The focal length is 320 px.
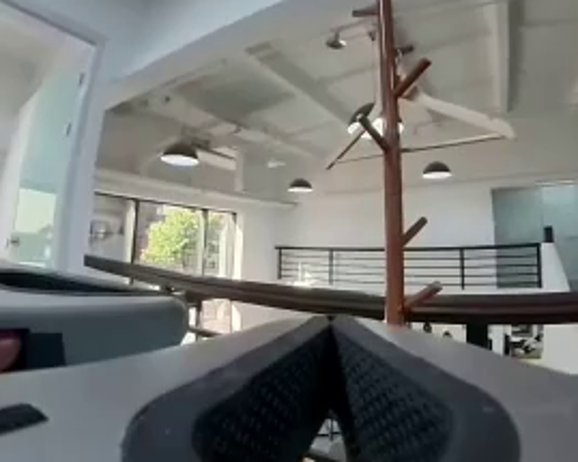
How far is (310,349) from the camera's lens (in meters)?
0.10

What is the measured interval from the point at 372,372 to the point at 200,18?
6.718 ft

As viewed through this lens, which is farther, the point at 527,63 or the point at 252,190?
the point at 252,190

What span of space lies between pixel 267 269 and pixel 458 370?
784.8 cm

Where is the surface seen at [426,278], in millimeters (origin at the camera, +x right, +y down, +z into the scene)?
(2623, 987, 6029)

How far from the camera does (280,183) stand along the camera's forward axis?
6998 mm

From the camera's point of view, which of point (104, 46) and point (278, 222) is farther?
point (278, 222)

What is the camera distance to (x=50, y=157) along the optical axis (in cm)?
208.0

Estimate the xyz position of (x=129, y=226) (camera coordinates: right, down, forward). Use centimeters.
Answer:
(-301.4, -0.5, 604.2)

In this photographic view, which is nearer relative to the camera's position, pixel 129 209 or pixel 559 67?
pixel 559 67

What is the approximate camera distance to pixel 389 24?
55.9 centimetres

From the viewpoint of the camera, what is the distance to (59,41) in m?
1.86

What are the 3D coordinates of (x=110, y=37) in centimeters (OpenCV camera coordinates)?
(-134.7, -132.3, 197.2)

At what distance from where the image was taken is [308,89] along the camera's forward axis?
176.71 inches

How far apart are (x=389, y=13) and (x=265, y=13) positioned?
3.420 ft

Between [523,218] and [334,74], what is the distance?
4306 mm

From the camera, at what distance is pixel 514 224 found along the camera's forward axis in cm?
516.6

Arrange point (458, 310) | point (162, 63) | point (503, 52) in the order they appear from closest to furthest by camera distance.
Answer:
point (458, 310) < point (162, 63) < point (503, 52)

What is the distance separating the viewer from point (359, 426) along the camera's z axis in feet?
0.31

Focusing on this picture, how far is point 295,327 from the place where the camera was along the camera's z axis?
10.6cm

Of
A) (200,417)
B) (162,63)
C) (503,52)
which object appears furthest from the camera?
(503,52)

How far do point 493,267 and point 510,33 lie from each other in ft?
13.33

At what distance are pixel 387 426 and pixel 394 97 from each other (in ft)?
1.93
